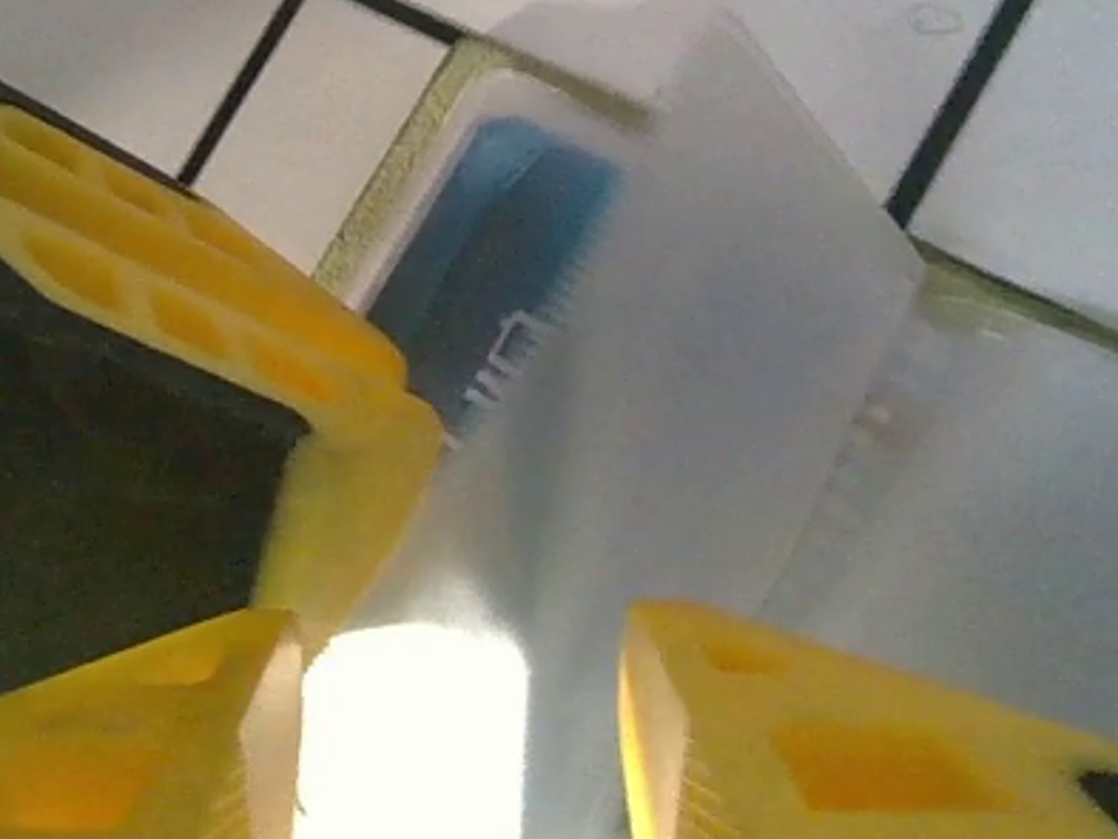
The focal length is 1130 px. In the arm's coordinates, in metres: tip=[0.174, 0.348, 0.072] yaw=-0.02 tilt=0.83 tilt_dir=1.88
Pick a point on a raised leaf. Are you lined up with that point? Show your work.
Raised leaf: pixel (718, 331)
Spot straight below the gripper: (591, 647)
Error right in the picture ≈ 0.019 m
Error up in the picture ≈ 0.037 m
Picture right, in the arm's axes = (cos(yaw), sin(yaw)) = (cos(-0.02), sin(-0.02)) = (1.000, -0.020)
Picture up, in the arm's axes = (-sin(yaw), cos(yaw)) = (0.020, 1.000)
Move = error right · picture right + error up · picture up = 0.019 · (1.000, -0.020) + 0.037 · (0.020, 1.000) = (0.020, 0.037) m
Goal = tip + move = (0.174, 0.348) + (0.020, 0.037) = (0.194, 0.385) m
Length of the move = √(0.020² + 0.037²) = 0.042 m
Lined up (within 0.02 m)? 0.042 ≥ 0.02, so no
